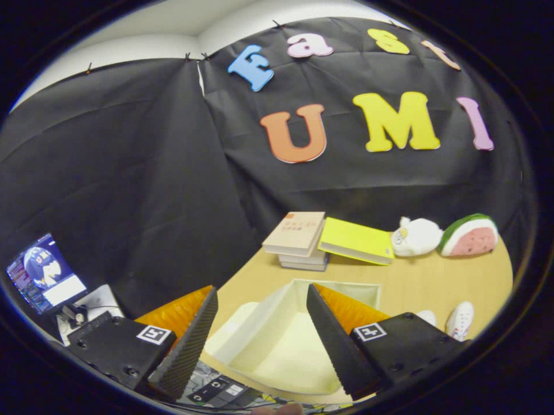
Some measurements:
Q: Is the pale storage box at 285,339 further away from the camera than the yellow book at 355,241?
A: no
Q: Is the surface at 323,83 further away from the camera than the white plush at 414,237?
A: yes
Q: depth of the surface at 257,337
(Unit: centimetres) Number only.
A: 25.9
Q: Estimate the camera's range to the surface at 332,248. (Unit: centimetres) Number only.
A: 56.8
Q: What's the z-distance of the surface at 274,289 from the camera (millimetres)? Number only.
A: 551
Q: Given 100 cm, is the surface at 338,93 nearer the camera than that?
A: yes
